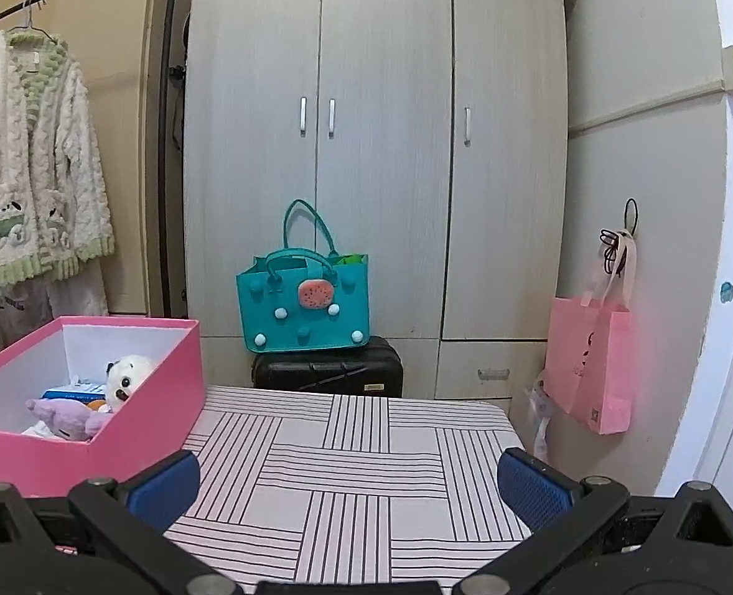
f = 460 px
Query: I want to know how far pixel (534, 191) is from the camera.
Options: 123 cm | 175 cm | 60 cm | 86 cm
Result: 123 cm
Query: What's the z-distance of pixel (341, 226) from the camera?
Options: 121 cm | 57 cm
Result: 121 cm
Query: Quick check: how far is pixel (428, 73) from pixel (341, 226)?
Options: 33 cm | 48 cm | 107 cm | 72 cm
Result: 48 cm
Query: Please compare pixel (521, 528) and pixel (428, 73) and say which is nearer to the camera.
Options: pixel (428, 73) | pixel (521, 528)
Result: pixel (521, 528)
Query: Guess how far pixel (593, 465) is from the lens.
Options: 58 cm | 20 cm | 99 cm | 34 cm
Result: 99 cm
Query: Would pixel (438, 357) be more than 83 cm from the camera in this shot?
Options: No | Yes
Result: Yes
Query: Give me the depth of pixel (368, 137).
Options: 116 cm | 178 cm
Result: 116 cm
